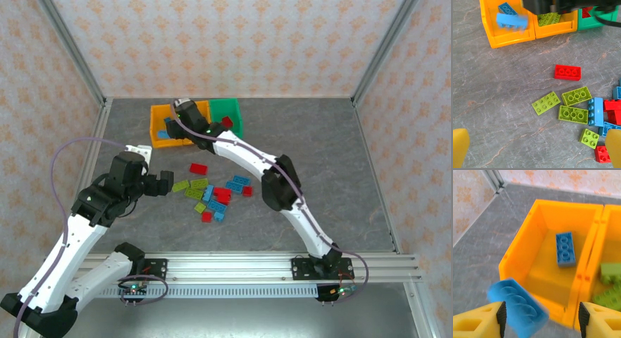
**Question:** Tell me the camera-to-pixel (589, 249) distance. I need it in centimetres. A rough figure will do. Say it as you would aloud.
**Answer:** Nineteen centimetres.

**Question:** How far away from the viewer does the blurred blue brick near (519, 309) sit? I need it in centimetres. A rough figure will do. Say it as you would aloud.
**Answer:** Fifteen centimetres.

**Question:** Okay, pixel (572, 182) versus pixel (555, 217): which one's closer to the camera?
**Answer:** Pixel (555, 217).

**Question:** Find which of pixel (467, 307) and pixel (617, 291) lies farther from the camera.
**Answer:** Pixel (467, 307).

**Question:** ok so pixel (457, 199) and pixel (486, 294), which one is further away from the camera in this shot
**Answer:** Pixel (457, 199).

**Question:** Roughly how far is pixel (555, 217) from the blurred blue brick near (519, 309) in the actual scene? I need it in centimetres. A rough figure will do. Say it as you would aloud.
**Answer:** Nineteen centimetres.

